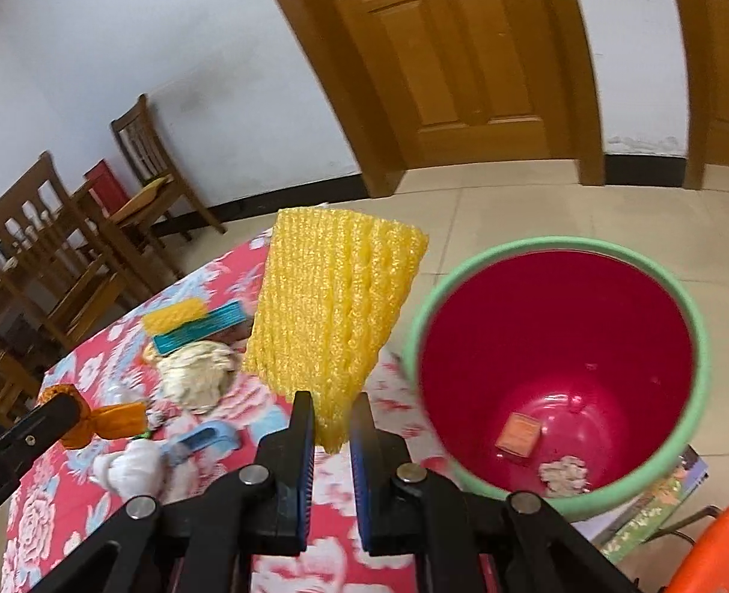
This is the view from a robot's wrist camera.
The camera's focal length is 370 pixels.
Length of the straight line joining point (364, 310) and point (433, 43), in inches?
58.0 inches

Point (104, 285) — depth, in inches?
43.2 inches

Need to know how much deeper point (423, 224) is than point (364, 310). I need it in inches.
48.6 inches

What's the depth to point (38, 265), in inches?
33.8 inches

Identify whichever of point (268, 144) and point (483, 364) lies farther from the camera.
point (268, 144)

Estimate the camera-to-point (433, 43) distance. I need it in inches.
46.0 inches

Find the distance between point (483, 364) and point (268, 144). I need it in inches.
59.6 inches

